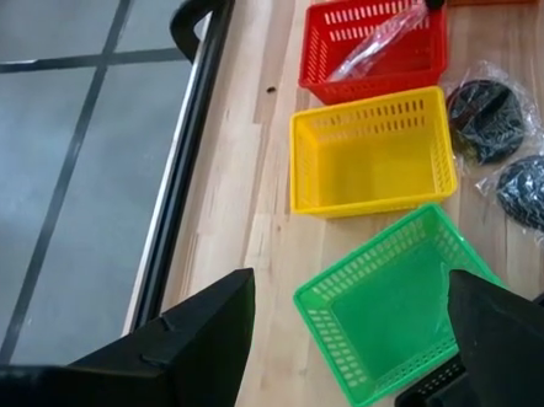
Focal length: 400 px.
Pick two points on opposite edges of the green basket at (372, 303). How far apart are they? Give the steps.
Real size ≈ 15.0 cm
Edge pixels: (324, 355), (475, 254)
Apparent size = √((475 - 324)² + (355 - 254)²) = 182 px
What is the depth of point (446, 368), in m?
0.320
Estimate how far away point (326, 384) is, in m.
0.378
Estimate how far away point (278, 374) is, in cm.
39.3
